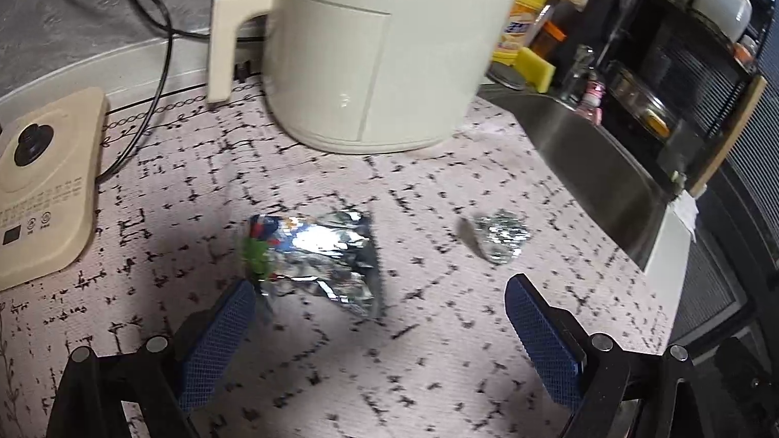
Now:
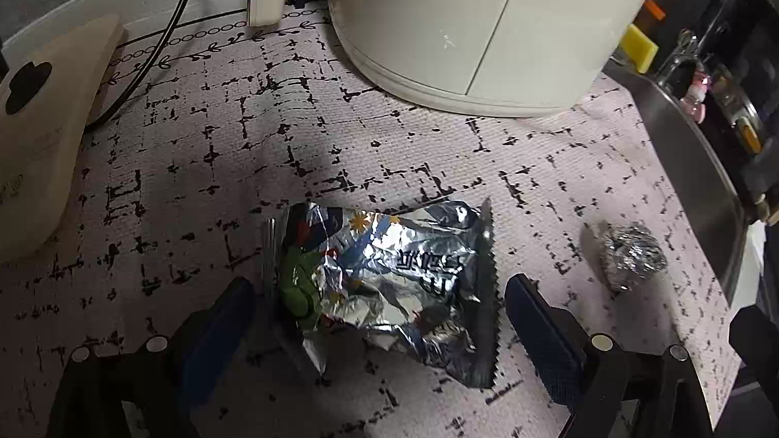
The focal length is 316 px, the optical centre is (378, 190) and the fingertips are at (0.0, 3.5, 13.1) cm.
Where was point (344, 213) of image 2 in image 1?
[281, 220]
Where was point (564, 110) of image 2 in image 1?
[446, 139]
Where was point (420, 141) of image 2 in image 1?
[331, 176]
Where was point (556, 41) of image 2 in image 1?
[417, 95]
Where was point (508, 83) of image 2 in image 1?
[390, 129]
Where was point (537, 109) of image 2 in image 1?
[418, 143]
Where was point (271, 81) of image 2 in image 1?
[227, 143]
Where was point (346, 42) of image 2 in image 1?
[276, 111]
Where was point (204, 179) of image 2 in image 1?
[190, 211]
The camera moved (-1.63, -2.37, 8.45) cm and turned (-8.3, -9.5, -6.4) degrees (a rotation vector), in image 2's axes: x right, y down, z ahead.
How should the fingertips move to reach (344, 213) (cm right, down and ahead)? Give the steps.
Match in image 1: (281, 220)
Lens distortion: small
With the camera's turn undone = (281, 220) rotated by (8.3, 9.5, 6.4) degrees = (336, 166)
Disparity in y = 166 - 213 = -47 px
Pixels from centre = 166 - 190 = -24 px
Depth = (focal length * move down - pixels from centre * move ahead) / disparity = (316 * (-2.37) - (-24) * 8.45) / (-47) = (-748.92 - (-202.8)) / (-47) = -546.12 / (-47) = 11.6 cm
Right of the camera = (x - centre x) * depth / focal length = (344 - 378) * 11.6 / 316 = -1.2 cm
Down from the camera = (y - centre y) * depth / focal length = (213 - 190) * 11.6 / 316 = 0.8 cm
From the fingertips = (right, down, depth) - fingertips = (-1.2, 0.8, 11.6) - (0.0, 3.5, 13.1) = (-1.2, -2.7, -1.5) cm
If I closed now, would that point be between the fingertips? no
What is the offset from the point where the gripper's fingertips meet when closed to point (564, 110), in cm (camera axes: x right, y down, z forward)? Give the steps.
Match in image 1: (446, 139)
Lens distortion: too large to triangulate
Depth by eye ≈ 20.1 cm
Right of the camera ≈ 13.9 cm
Down from the camera ≈ -6.0 cm
From the fingertips = (right, down, depth) - fingertips = (13.9, -6.0, 20.1) - (0.0, 3.5, 13.1) = (13.9, -9.5, 7.0) cm
If I closed now, would that point be between the fingertips? no
